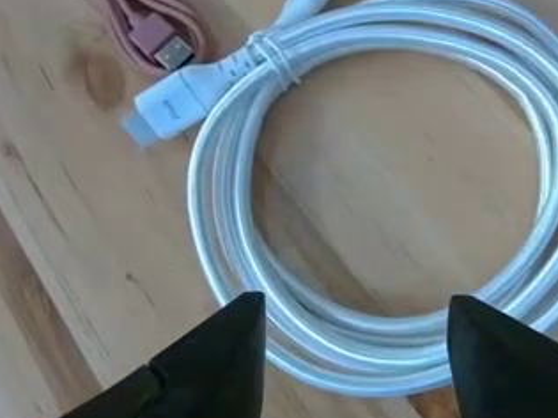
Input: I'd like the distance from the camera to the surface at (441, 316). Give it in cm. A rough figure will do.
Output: 19 cm
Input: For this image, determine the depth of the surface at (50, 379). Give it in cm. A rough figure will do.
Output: 22 cm
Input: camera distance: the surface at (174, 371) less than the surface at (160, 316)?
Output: yes
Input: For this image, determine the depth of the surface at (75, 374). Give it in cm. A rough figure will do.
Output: 22 cm
